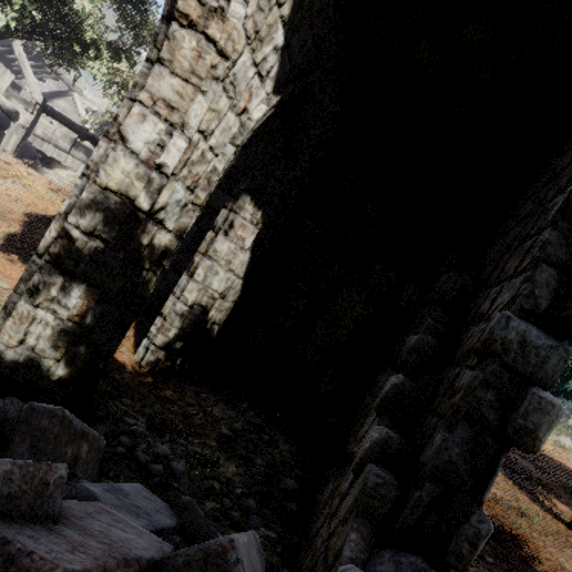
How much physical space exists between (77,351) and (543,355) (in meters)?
3.70

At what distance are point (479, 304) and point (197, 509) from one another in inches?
120

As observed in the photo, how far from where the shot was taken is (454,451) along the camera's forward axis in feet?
9.62

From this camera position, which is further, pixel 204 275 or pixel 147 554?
pixel 204 275

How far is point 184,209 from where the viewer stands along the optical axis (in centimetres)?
475

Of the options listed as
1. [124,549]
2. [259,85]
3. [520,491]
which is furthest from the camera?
[520,491]

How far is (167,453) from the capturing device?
4715mm

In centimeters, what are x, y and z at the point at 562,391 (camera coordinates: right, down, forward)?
(1565, 609, 2702)

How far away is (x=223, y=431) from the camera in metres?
5.66

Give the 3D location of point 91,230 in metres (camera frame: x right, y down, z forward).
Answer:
(-1.45, -0.39, 3.77)

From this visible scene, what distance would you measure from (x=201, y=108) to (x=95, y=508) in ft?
9.70

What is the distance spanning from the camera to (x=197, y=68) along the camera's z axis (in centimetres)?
380

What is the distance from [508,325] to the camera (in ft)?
10.5

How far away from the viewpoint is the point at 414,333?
17.7 ft

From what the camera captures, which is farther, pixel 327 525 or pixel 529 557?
pixel 529 557

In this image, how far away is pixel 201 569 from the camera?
2.08 metres

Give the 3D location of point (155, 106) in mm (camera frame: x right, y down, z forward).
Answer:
(-954, -1291, 3789)

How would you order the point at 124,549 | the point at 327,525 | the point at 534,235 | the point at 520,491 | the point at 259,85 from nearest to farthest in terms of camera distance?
1. the point at 124,549
2. the point at 327,525
3. the point at 534,235
4. the point at 259,85
5. the point at 520,491

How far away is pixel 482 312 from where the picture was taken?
418cm

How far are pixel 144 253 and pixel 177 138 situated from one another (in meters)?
1.10

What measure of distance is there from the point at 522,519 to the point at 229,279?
263 inches

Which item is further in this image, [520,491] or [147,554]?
[520,491]

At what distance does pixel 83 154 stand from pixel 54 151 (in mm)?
1847
